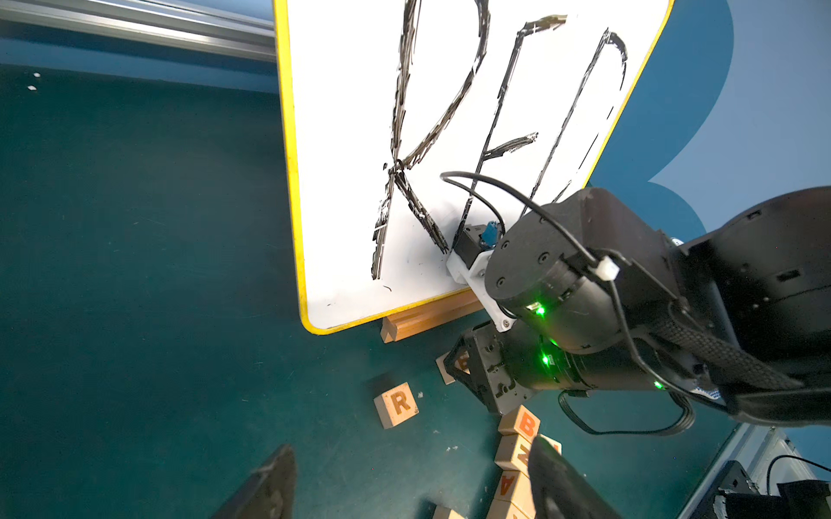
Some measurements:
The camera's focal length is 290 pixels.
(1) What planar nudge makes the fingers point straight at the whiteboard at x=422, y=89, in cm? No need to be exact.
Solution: Right 1cm; up 10cm
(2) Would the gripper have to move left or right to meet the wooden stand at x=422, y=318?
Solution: Right
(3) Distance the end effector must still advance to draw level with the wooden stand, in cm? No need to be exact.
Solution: 18cm
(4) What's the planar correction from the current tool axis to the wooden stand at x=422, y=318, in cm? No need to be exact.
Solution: Right 1cm; down 8cm
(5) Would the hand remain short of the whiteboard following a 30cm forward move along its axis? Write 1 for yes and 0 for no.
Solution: 0
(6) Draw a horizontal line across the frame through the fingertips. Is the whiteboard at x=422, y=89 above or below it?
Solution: Above
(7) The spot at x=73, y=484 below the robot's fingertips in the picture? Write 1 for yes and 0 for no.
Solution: 1
